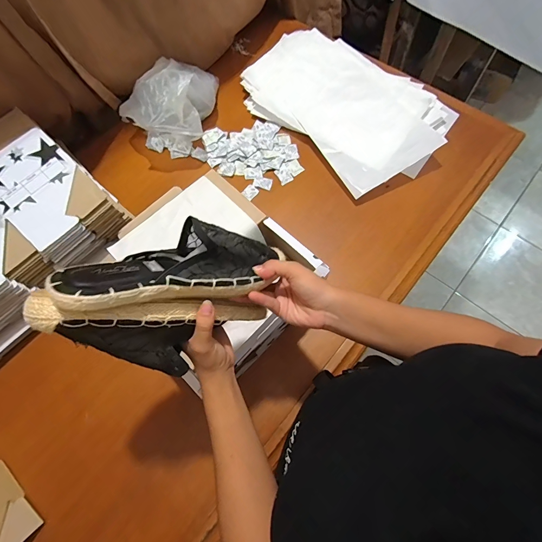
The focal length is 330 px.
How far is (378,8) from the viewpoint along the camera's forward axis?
1.63 m

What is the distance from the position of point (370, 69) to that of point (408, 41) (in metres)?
1.01

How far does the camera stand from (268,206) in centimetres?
72.6

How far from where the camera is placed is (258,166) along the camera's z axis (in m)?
0.74

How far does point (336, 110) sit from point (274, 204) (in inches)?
10.75

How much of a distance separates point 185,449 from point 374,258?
485 mm

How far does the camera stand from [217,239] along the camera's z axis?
33.8 centimetres

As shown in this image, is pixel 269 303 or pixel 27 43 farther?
pixel 27 43

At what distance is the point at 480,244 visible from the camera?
148.0 centimetres

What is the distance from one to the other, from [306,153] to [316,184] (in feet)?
0.27

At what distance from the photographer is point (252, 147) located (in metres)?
0.75

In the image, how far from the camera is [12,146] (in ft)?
1.92

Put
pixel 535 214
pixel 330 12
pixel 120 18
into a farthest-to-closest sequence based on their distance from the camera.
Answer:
1. pixel 535 214
2. pixel 330 12
3. pixel 120 18

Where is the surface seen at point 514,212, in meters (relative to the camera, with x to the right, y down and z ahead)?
(1.173, -0.281, 1.594)

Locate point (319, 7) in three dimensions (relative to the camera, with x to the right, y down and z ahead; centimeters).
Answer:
(14.6, -79.1, 99.2)

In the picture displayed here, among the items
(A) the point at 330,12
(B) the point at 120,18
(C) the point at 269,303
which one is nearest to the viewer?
(C) the point at 269,303

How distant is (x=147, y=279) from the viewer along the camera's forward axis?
0.31 metres

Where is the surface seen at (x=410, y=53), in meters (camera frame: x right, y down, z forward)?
(0.667, -1.040, 1.580)

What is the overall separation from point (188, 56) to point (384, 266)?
0.67 meters

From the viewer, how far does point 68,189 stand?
564mm

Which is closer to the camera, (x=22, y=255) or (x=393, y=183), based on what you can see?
(x=22, y=255)

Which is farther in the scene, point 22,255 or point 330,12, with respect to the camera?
point 330,12

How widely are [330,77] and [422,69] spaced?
1121 millimetres
